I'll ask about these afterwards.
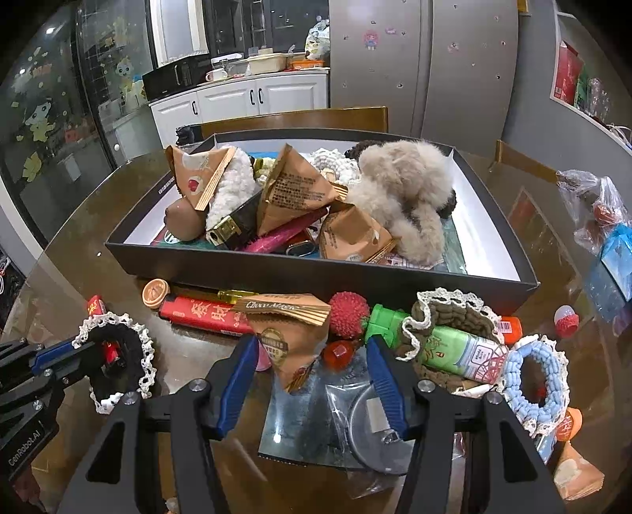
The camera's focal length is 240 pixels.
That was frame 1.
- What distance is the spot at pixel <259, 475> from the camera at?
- 9.1 cm
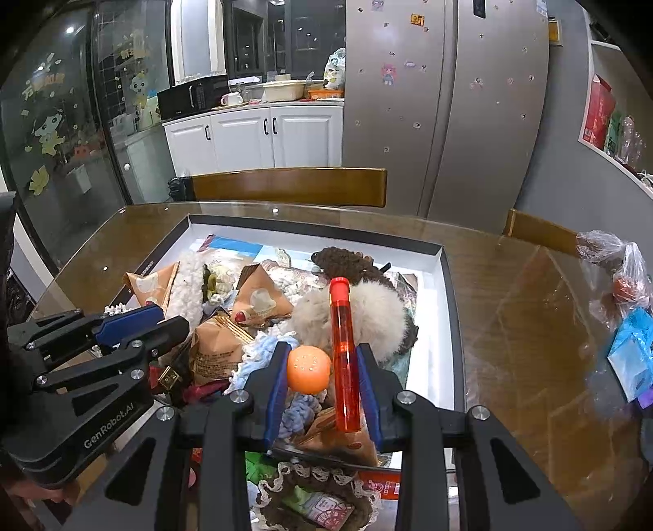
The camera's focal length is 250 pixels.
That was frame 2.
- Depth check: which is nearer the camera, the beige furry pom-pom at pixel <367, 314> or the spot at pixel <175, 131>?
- the beige furry pom-pom at pixel <367, 314>
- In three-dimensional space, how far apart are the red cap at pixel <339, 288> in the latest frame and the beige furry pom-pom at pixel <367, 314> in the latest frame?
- 2.7 cm
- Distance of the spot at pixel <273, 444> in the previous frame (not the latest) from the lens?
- 10.3 cm
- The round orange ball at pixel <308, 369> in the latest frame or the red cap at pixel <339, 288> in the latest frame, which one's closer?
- the round orange ball
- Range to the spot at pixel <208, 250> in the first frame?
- 12.7 cm
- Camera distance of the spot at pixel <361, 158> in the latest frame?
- 102.5 cm
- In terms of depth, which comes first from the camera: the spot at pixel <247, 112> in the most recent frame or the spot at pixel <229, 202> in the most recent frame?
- the spot at pixel <229, 202> in the most recent frame
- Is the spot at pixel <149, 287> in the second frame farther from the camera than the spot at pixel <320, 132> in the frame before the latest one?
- no
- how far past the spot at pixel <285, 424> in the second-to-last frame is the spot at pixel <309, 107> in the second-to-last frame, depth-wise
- 116.6 cm
